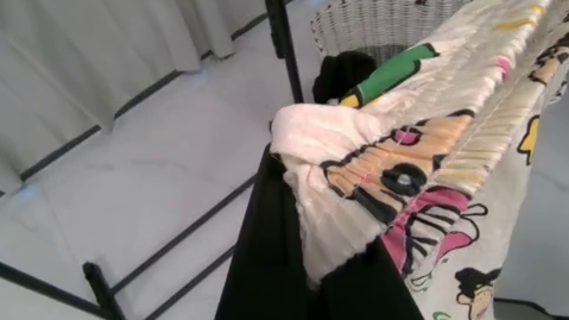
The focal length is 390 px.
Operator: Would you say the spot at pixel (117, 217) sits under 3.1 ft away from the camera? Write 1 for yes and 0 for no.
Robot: 0
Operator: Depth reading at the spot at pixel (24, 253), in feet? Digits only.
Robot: 3.9
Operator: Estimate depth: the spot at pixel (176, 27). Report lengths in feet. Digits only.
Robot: 4.6
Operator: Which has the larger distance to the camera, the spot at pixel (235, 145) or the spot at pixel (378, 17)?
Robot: spot at pixel (235, 145)
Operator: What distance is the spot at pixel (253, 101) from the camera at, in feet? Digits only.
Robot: 4.7
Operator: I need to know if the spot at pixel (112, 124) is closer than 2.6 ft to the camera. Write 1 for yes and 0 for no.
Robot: 0
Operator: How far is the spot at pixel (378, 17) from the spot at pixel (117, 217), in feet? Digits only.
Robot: 3.2
